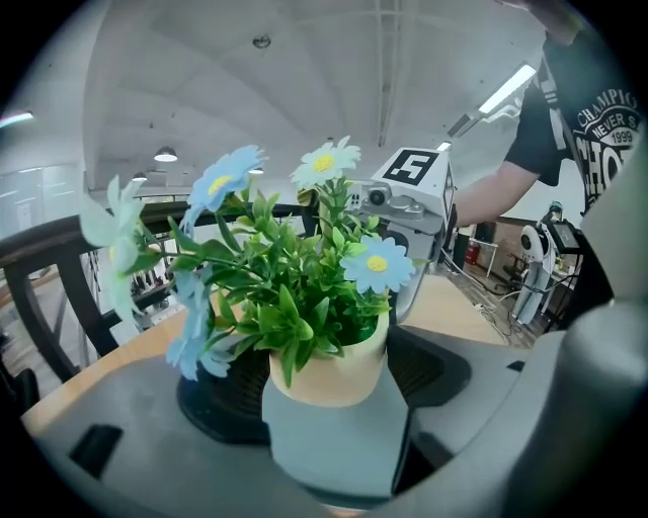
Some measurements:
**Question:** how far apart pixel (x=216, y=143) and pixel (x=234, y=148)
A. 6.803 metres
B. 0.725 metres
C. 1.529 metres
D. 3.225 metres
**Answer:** B.

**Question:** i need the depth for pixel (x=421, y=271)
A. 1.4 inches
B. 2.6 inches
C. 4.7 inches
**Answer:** C.

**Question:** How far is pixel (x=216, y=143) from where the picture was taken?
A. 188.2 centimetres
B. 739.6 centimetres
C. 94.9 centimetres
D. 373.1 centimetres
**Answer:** D.

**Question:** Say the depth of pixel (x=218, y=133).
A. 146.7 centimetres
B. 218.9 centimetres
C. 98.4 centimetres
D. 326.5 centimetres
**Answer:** D.

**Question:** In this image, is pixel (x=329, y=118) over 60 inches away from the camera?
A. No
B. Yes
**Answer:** B.

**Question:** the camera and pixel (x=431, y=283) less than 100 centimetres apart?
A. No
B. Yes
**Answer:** B.

